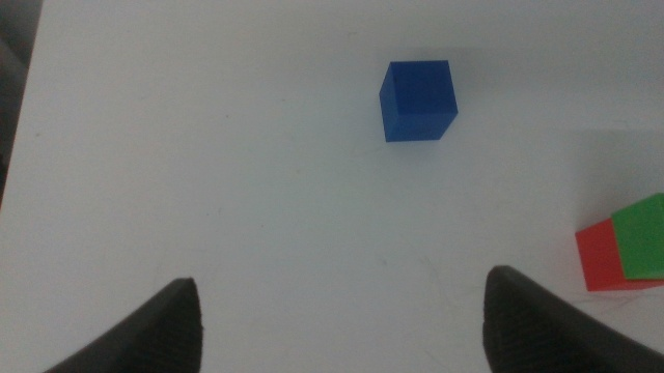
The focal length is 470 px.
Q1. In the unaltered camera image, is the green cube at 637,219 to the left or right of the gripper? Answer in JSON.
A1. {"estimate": "right"}

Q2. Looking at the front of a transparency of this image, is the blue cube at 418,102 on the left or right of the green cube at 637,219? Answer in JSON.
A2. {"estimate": "left"}

